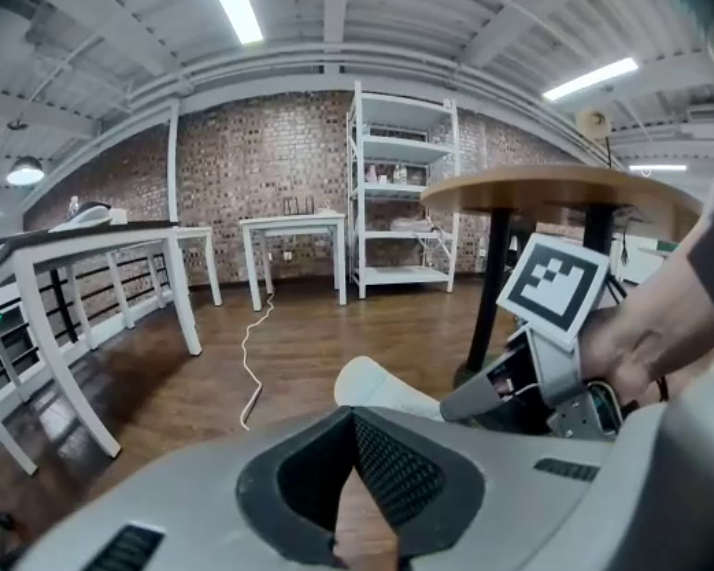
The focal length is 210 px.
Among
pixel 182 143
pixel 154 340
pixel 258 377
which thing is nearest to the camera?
pixel 258 377

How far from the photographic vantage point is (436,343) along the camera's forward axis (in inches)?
45.35

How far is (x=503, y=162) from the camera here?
2478mm

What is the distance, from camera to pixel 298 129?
2061mm

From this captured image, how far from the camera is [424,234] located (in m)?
1.920

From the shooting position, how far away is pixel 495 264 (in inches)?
27.67

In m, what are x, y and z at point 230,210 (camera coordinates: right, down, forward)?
(-1.481, -0.924, 2.165)

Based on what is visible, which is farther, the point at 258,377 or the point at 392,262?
the point at 392,262

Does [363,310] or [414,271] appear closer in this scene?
[363,310]

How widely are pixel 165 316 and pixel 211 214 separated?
4.360ft

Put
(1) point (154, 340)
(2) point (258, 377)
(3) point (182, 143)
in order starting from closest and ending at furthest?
(2) point (258, 377), (1) point (154, 340), (3) point (182, 143)

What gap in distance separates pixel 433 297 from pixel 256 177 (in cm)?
235.4

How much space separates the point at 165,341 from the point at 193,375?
23.84 inches

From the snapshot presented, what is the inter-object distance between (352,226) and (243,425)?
2.181 meters

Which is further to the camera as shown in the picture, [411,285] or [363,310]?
[411,285]

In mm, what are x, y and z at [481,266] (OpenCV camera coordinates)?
(1828, -302, 2815)

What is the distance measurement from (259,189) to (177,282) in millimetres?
1737

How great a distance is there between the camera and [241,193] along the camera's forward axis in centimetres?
214.4

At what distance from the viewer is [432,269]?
2530mm

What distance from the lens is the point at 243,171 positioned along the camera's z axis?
6.842 feet

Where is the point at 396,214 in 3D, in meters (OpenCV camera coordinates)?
(0.485, -0.872, 2.465)

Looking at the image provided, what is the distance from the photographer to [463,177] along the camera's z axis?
383 millimetres

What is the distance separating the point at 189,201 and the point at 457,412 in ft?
10.127
